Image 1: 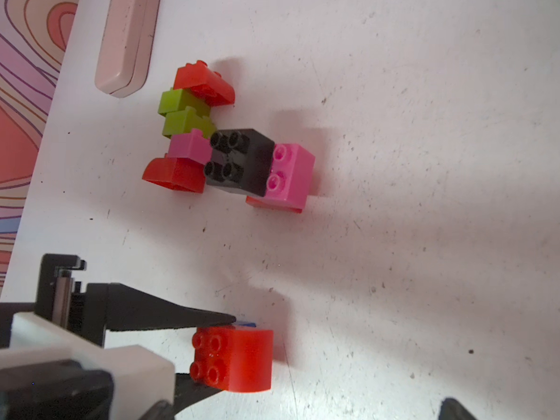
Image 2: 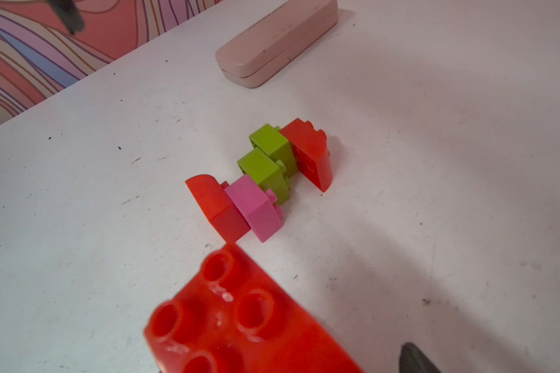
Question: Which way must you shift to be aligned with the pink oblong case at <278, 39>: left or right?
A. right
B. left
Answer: B

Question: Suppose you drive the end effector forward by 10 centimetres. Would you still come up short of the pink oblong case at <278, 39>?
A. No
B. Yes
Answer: B

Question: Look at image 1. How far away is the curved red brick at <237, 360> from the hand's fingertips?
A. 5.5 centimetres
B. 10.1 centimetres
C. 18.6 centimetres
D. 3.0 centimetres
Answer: B

